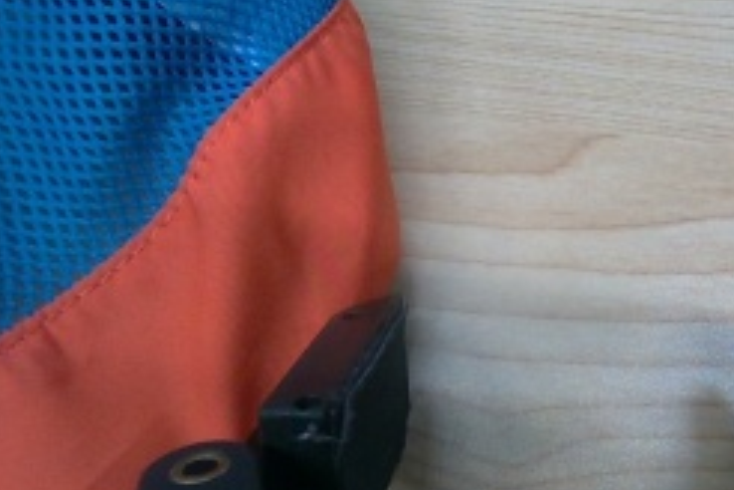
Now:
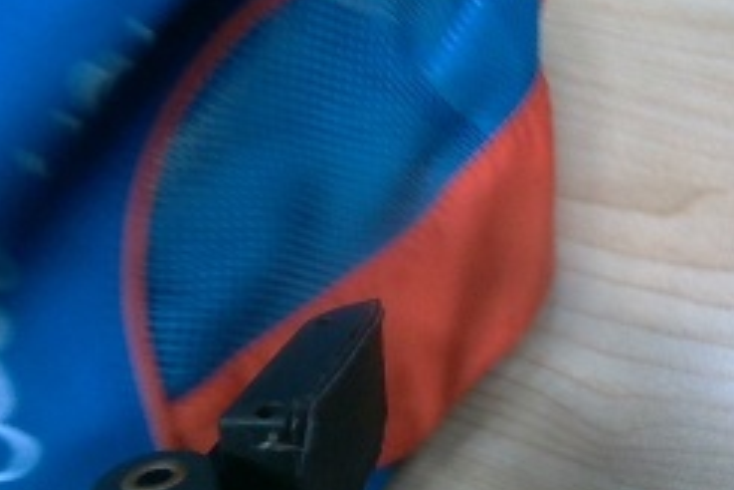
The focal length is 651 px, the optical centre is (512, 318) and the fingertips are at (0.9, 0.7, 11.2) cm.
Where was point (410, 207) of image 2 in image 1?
[147, 180]
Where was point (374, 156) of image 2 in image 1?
[71, 107]
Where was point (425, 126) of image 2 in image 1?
[149, 61]
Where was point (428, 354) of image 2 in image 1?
[201, 390]
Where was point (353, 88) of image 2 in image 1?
[15, 3]
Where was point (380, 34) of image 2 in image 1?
out of view
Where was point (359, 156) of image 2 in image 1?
[47, 110]
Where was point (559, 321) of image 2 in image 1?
[426, 325]
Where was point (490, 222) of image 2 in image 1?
[280, 188]
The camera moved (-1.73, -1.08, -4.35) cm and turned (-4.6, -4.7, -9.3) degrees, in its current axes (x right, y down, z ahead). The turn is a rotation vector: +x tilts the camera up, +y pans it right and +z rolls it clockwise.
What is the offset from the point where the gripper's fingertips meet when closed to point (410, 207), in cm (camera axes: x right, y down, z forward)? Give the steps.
In image 1: (147, 180)
Lens distortion: small
Without the rotation = (147, 180) rotated by (4.6, 4.7, 9.3) degrees = (237, 79)
Disparity in x = 237 - 410 = -173 px
Pixels from centre = 237 - 512 = -275 px
Depth = (focal length × move right - pixels from centre × move ahead) / disparity = (651 × (-1.73) - (-275) × (-4.35)) / (-173) = (-1126.23 - 1196.25) / (-173) = -2322.48 / (-173) = 13.4 cm
Right of the camera = (x - centre x) × depth / focal length = (410 - 512) × 13.4 / 651 = -2.1 cm
Down from the camera = (y - centre y) × depth / focal length = (207 - 318) × 13.4 / 651 = -2.3 cm
From the fingertips = (right, down, depth) - fingertips = (-2.1, -2.3, 13.4) - (0.9, 0.7, 11.2) = (-3.0, -3.0, 2.2) cm
Between the fingers? no
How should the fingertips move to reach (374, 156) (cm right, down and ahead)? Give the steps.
In image 1: (71, 107)
Lens distortion: small
Without the rotation = (71, 107) rotated by (4.6, 4.7, 9.3) degrees = (174, -4)
Disparity in x = 174 - 374 = -200 px
Pixels from centre = 174 - 512 = -338 px
Depth = (focal length × move right - pixels from centre × move ahead) / disparity = (651 × (-1.73) - (-338) × (-4.35)) / (-200) = (-1126.23 - 1470.3) / (-200) = -2596.53 / (-200) = 13.0 cm
Right of the camera = (x - centre x) × depth / focal length = (374 - 512) × 13.0 / 651 = -2.8 cm
Down from the camera = (y - centre y) × depth / focal length = (156 - 318) × 13.0 / 651 = -3.2 cm
From the fingertips = (right, down, depth) - fingertips = (-2.8, -3.2, 13.0) - (0.9, 0.7, 11.2) = (-3.7, -3.9, 1.8) cm
Between the fingers? no
